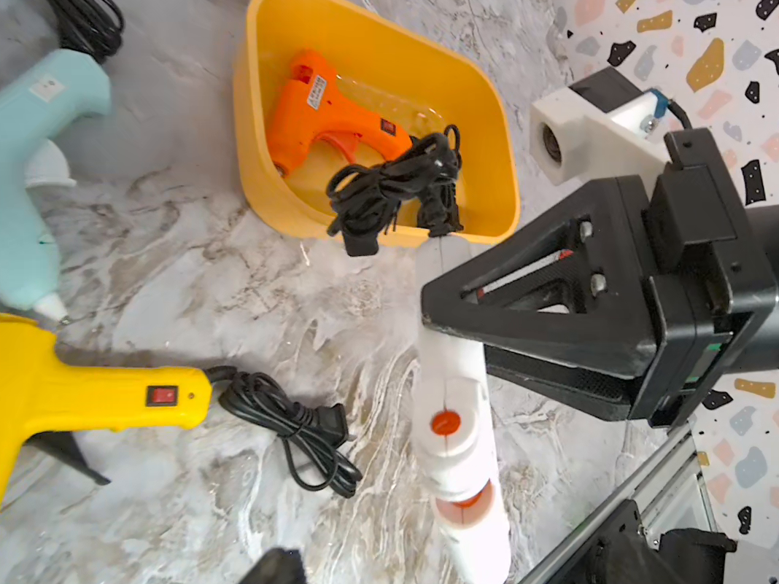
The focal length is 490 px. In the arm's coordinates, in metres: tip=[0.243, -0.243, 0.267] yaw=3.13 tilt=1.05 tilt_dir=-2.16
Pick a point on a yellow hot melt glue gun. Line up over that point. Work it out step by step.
Yellow hot melt glue gun: pixel (47, 398)
Spot straight below the gripper: (139, 508)
Gap right in the image ~ -0.054 m
Gap up in the image ~ 0.048 m
Image right, in the arm's axes = (cos(yaw), sin(yaw)) = (cos(3.13), sin(3.13)) = (-1.000, 0.012)
Image up, in the arm's axes = (-sin(yaw), cos(yaw)) = (-0.012, -1.000)
Move = gap right * image right + gap up * image up = -0.054 * (-1.000, 0.012) + 0.048 * (-0.012, -1.000) = (0.053, -0.049) m
Goal = tip + move = (0.243, -0.243) + (0.053, -0.049) = (0.296, -0.292) m
Length of the move = sqrt(0.053**2 + (-0.049)**2) = 0.072 m
Lined up before the move (within 0.02 m)? 0.072 >= 0.02, so no
